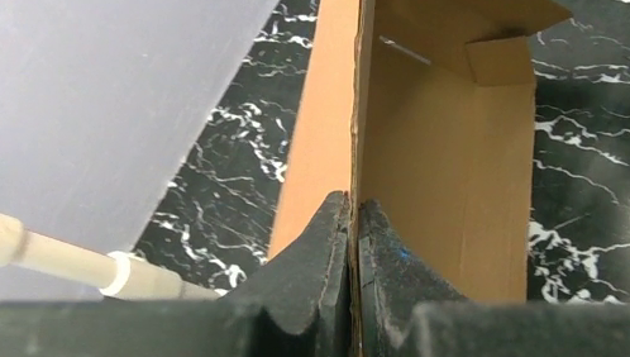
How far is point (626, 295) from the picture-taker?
400 millimetres

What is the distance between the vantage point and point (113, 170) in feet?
2.27

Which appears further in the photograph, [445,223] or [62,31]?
[62,31]

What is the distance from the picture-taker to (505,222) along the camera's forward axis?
1.479 feet

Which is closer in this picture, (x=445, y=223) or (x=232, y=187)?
(x=445, y=223)

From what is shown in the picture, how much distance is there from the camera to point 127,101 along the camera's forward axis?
26.56 inches

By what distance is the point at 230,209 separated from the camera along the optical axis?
0.67 m

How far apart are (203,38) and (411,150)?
0.39m

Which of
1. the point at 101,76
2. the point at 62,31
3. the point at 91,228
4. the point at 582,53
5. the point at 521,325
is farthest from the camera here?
the point at 91,228

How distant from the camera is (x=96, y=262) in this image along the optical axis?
0.44 m

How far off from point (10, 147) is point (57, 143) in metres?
0.05

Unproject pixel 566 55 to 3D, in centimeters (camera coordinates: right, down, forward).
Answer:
(23.9, -11.7, 49.3)

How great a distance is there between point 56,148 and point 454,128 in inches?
17.54

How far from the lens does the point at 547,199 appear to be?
459 millimetres

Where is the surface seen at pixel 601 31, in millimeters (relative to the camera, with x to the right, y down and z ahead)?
(268, -138, 481)

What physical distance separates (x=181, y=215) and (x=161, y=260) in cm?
5.9

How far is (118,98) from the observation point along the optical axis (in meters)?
0.67

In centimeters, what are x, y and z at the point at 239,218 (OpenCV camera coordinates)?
(-8.6, 4.5, 65.2)

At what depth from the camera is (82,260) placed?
1.415ft

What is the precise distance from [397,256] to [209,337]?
0.223ft

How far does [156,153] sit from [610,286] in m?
0.55

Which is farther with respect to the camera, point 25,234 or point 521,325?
point 25,234

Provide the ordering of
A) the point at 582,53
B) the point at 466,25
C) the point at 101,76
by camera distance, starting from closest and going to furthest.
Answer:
1. the point at 466,25
2. the point at 582,53
3. the point at 101,76
